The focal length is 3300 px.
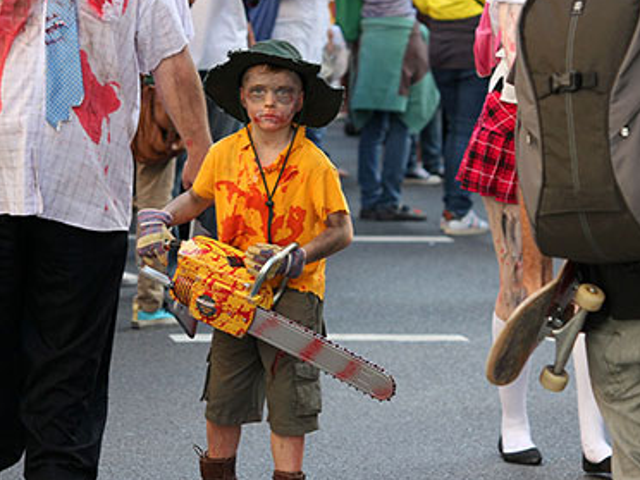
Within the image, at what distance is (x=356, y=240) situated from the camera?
21.3 m

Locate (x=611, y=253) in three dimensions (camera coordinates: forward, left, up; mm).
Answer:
(6981, -615, -29)

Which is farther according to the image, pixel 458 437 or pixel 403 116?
pixel 403 116

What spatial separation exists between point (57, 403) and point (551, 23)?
3.60 metres

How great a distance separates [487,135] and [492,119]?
0.22ft

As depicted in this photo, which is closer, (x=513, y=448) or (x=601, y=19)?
(x=601, y=19)

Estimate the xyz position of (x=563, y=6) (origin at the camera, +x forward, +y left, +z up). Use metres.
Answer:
(7.03, -0.52, 0.50)

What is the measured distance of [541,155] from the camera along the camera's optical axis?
7139mm

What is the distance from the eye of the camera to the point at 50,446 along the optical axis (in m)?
10.3

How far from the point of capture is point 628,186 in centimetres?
678

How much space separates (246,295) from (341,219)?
0.57m

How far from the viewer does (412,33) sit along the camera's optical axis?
2274cm

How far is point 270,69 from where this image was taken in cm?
1006

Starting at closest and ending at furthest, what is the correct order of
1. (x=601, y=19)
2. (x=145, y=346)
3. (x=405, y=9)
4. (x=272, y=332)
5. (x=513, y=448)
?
1. (x=601, y=19)
2. (x=272, y=332)
3. (x=513, y=448)
4. (x=145, y=346)
5. (x=405, y=9)

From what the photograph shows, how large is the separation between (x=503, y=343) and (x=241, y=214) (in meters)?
2.70

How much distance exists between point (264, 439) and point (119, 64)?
2631 millimetres

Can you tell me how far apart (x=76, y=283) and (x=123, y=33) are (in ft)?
2.60

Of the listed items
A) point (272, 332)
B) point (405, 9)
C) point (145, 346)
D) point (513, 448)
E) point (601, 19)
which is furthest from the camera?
point (405, 9)

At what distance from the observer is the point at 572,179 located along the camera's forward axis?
6.98 meters

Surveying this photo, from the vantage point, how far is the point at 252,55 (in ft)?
32.9

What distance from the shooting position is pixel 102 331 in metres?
10.5

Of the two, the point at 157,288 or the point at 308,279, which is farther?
the point at 157,288

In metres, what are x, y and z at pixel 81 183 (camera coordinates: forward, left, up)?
(10.03, 0.72, 0.17)
